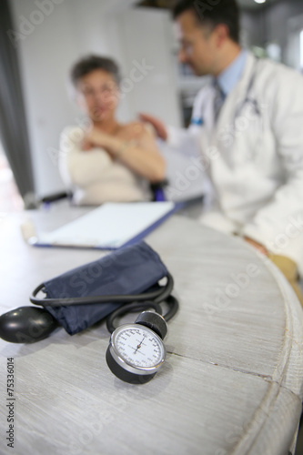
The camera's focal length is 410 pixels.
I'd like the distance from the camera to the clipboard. About 73.7 centimeters.
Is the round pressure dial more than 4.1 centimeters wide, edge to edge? Yes.
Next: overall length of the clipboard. About 27.9 centimeters.
